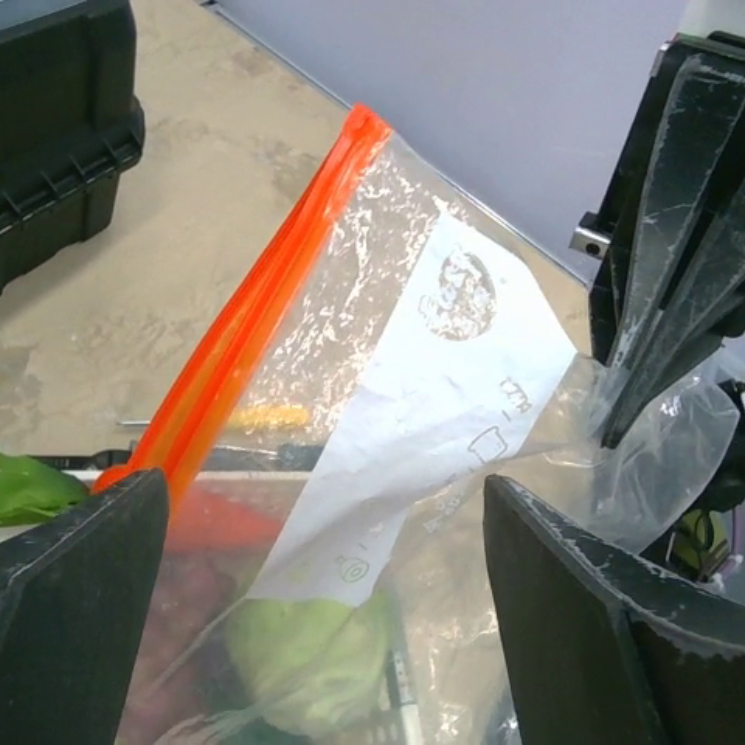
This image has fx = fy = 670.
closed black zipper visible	N.
fingertip approach offset of the orange-red zipper seen at <249, 334>	51 millimeters.
